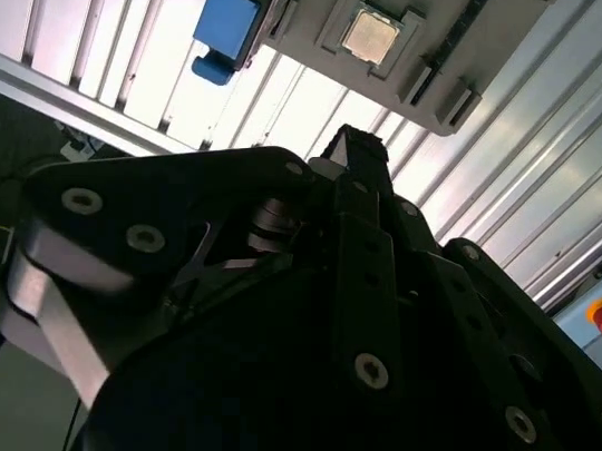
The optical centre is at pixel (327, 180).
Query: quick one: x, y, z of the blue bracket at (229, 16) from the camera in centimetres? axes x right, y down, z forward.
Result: -4.1, -6.9, 18.5
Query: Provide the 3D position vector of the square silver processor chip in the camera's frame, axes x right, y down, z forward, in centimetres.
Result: 3.1, -10.4, 32.3
